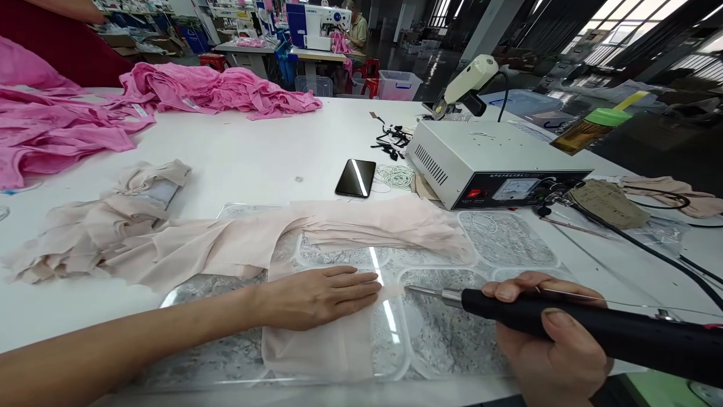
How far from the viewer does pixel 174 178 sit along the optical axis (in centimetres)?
34.4

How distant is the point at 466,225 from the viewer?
1.256ft

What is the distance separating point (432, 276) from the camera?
290 mm

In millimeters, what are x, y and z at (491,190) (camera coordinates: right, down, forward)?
(253, -33, 380)

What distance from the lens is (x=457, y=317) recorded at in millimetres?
253

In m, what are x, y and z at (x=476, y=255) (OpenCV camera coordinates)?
(0.200, 0.121, 0.334)

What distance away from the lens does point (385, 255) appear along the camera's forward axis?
30.3 cm

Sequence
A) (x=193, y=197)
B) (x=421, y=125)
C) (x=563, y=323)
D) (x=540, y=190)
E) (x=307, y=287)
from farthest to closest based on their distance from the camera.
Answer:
(x=421, y=125), (x=540, y=190), (x=193, y=197), (x=307, y=287), (x=563, y=323)

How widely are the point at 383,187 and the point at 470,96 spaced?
1.868ft

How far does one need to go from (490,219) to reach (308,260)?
38.3 centimetres

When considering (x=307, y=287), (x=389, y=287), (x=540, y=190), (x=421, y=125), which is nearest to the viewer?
(x=307, y=287)

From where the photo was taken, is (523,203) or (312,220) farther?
(523,203)

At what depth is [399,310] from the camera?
0.807 ft

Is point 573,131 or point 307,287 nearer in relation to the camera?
point 307,287

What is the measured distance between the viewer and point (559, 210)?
1.564 ft

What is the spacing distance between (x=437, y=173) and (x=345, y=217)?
0.261 m

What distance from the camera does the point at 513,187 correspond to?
15.13 inches

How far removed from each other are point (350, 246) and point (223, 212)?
0.797 ft

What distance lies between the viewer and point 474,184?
1.176ft

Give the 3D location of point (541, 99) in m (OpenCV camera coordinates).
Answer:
(1.267, -0.973, 1.406)

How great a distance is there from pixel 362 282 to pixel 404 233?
11.9cm

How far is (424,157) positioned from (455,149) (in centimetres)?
9.9
